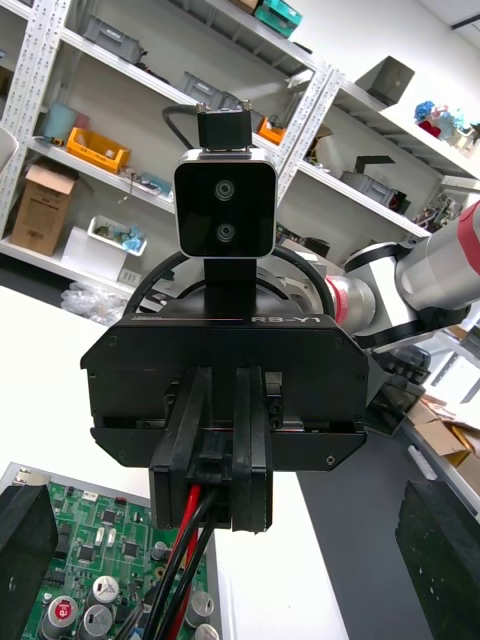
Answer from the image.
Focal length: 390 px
Prompt: Depth order question: does the point at <50, 239> come after the board located at <84, 591> going away from the camera?
Response: Yep.

Prompt: So how far is the board located at <84, 591> from the point at <28, 355>? No need to be exact.
Response: approx 0.5 m

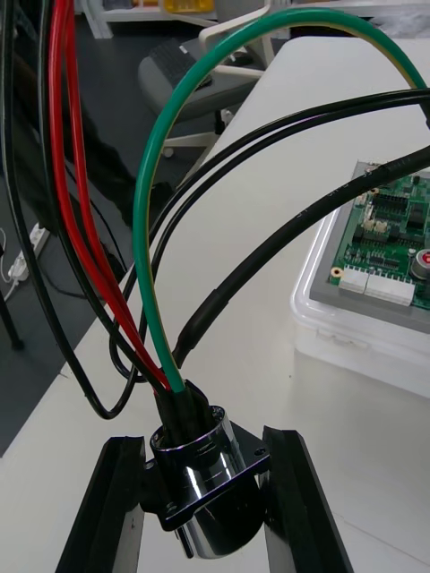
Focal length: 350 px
Prompt: Depth order question: does the round shiny metal socket located at <202, 483> come after the point at <289, 214> going away from the camera?
Response: Nope.

Prompt: So how far is the round shiny metal socket located at <202, 483> from the point at <34, 353>? No need to be exact.
Response: approx 1.6 m

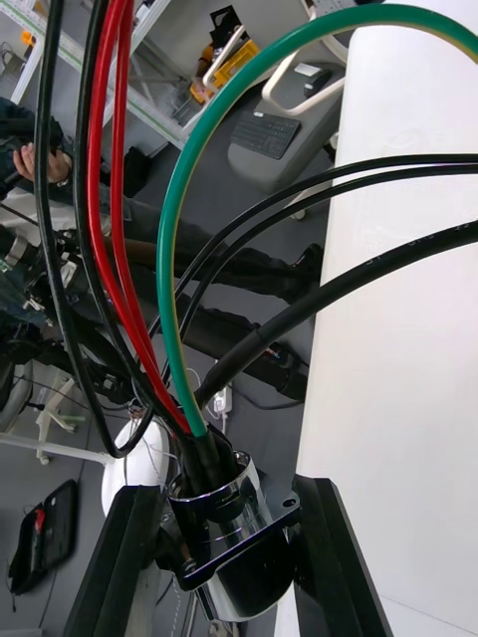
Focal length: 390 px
Prompt: Depth order question: does the point at <389, 228> come after the socket located at <224, 522> going away from the camera?
Response: Yep.

Prompt: So how far is the socket located at <224, 522> from the point at <37, 551>? No need to be exact.
Response: approx 2.8 m

